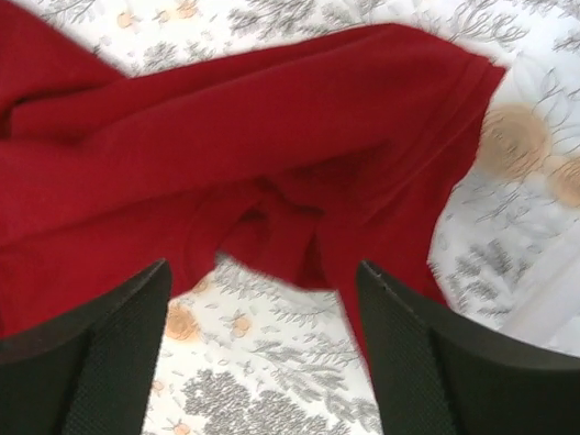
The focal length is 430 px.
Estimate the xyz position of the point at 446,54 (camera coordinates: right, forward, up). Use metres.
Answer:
(0.073, 0.204, 0.076)

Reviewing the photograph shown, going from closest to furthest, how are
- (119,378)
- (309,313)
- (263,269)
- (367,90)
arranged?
(119,378) → (367,90) → (263,269) → (309,313)

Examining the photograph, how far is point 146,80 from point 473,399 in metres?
0.245

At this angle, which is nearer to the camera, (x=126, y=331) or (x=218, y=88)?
(x=126, y=331)

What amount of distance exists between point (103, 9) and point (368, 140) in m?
0.182

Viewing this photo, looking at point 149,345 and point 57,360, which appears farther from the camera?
point 149,345

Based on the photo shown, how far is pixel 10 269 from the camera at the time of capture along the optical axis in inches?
12.41

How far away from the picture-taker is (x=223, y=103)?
0.225 meters

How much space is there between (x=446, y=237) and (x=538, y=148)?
0.065 meters

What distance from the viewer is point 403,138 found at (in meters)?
0.215

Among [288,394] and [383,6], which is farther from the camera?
[288,394]

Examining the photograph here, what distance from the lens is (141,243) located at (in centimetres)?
28.4

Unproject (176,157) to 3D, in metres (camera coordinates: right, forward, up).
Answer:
(-0.064, 0.237, 0.033)

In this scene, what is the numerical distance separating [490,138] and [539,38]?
0.051m

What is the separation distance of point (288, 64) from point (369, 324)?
13.8cm

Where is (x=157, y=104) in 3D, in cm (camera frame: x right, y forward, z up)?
(-7.6, 24.3, 6.5)

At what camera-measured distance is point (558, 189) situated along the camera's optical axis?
0.749 feet

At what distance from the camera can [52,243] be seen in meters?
0.298

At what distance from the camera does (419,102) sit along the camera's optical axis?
0.208 m

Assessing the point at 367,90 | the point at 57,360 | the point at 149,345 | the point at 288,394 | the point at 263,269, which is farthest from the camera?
the point at 288,394

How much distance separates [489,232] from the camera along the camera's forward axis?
0.242 meters

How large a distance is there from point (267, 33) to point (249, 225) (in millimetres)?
110

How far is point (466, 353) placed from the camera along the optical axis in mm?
75
